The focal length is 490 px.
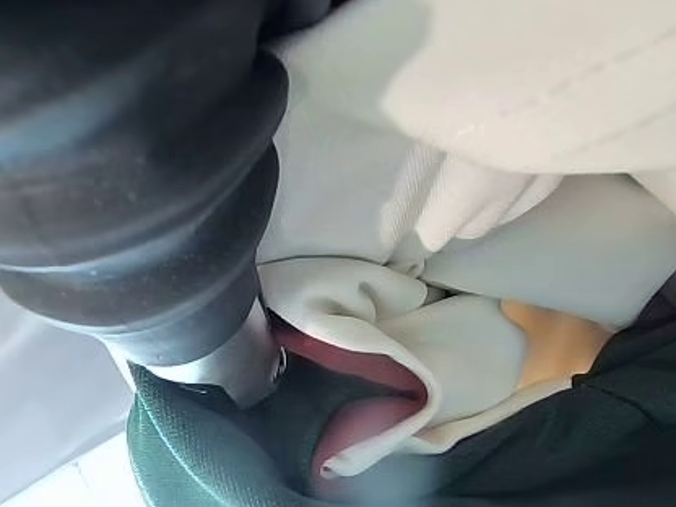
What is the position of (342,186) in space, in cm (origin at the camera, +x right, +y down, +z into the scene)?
(0.1, -1.1, 8.3)

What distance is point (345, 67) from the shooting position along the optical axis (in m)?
0.067

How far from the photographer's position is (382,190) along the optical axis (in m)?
0.085

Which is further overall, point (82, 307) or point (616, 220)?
point (616, 220)

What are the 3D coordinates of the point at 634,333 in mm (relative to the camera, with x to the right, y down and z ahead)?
(76, 21, 136)

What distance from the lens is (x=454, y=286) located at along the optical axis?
4.48 inches

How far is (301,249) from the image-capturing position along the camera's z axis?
9.0 centimetres

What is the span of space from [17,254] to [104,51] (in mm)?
26

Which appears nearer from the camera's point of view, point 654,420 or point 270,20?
point 270,20

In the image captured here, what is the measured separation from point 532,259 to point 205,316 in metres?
0.077

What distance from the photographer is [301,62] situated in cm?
6.6

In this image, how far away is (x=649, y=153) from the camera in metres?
0.079

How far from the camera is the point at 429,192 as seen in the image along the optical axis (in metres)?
0.088

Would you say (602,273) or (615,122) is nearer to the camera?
(615,122)

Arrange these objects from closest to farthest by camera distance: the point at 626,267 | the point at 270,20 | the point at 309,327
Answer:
the point at 270,20 < the point at 309,327 < the point at 626,267

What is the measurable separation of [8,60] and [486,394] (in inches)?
4.13

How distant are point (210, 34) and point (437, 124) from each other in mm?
37

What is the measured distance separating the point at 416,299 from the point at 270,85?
0.196 feet

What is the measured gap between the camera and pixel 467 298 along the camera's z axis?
115 millimetres

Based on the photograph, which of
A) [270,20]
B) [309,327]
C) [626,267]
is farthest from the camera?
[626,267]

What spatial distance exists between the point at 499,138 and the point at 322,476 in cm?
6.7

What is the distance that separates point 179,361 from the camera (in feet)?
0.248

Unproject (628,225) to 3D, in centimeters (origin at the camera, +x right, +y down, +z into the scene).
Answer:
(6.3, -0.6, 11.5)
